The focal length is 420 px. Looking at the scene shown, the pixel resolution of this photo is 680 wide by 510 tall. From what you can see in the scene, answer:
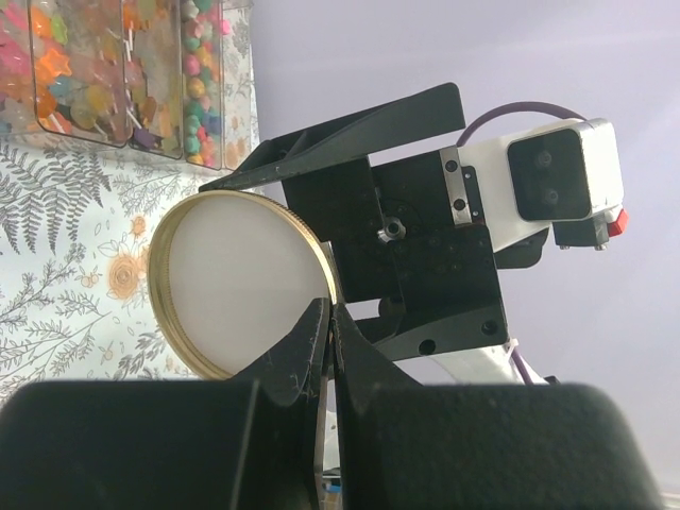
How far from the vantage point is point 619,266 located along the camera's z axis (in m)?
0.650

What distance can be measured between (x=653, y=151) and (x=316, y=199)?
2.122 ft

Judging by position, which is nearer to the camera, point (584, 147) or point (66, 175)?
point (584, 147)

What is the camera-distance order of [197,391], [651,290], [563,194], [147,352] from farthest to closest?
[651,290] > [147,352] > [563,194] > [197,391]

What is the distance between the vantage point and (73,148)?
0.354 m

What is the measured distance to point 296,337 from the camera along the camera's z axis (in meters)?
0.105

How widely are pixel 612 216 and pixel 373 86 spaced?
0.582 m

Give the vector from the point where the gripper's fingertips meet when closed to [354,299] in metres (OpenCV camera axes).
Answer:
(0.015, 0.005, 0.093)

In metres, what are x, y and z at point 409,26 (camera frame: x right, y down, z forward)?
(0.126, -0.376, 0.668)

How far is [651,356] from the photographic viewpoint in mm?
666

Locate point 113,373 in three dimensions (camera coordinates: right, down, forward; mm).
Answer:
(-213, 112, 403)

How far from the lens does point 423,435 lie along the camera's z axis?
32 mm

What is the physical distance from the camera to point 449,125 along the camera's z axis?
0.627ft

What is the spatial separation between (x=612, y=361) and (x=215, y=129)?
71.7cm

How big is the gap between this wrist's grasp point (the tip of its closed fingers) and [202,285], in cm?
5.9

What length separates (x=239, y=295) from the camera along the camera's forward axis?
0.555 feet

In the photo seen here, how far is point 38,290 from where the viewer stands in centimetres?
32.5

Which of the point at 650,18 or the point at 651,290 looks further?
the point at 651,290

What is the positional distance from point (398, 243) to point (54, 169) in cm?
29.5

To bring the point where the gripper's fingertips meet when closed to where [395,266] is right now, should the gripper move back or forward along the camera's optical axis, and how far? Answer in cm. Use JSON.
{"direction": "forward", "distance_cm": 7.4}

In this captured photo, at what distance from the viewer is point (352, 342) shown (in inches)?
4.00

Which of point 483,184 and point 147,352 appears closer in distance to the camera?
point 483,184

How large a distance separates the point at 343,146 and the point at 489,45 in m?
0.602

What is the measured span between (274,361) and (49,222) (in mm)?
331

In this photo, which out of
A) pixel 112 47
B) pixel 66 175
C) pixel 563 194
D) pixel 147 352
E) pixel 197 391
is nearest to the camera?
pixel 197 391

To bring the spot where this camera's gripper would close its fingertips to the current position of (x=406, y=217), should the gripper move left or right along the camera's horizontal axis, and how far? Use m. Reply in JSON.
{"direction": "right", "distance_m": 0.042}

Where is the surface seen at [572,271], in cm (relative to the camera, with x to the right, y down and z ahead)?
(38.7, 2.0, 66.5)
